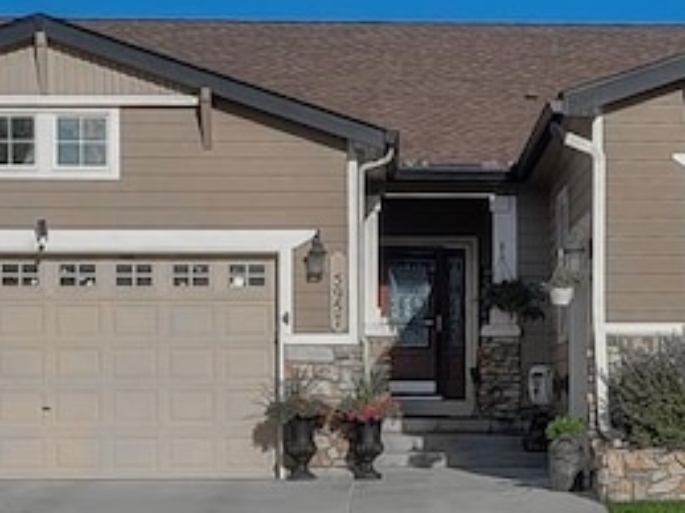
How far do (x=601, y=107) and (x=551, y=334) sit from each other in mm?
4165

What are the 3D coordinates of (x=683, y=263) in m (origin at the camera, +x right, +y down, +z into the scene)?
(3.32, 0.07, 15.46)

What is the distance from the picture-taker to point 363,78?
2250cm

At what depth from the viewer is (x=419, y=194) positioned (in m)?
19.4

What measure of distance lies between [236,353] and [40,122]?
3.08 metres

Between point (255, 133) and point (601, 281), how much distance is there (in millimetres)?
3925

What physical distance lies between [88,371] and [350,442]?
278cm

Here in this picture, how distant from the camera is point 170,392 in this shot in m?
16.7

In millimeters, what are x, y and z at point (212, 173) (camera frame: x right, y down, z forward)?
(-1319, -856, 16639)

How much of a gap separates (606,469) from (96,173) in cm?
608

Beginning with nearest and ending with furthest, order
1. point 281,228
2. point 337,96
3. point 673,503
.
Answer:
point 673,503 < point 281,228 < point 337,96

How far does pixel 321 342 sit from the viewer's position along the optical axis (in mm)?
16505

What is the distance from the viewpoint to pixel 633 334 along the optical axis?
606 inches

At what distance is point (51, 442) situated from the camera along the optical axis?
16719 mm

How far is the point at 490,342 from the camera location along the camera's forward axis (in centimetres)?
1897

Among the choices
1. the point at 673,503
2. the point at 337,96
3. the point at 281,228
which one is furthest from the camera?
the point at 337,96

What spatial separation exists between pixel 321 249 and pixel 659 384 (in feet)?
12.8

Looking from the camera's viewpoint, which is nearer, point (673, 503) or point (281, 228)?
point (673, 503)

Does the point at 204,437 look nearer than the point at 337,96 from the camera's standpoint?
Yes

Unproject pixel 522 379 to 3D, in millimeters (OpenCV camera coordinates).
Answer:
(2131, 1461, 18997)

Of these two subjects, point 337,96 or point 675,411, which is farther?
point 337,96

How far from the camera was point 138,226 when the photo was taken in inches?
655

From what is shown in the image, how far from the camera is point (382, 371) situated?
16.8 metres
